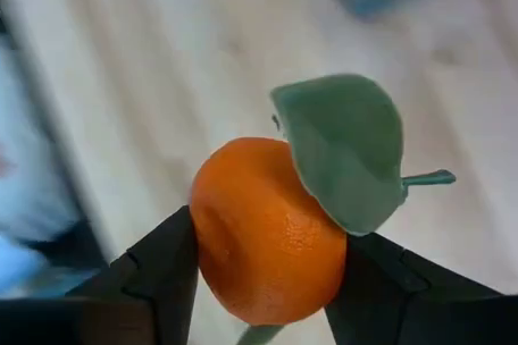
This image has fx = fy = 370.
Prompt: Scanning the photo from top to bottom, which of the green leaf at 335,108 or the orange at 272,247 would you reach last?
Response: the orange

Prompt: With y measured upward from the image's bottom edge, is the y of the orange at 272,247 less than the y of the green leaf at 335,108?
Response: yes

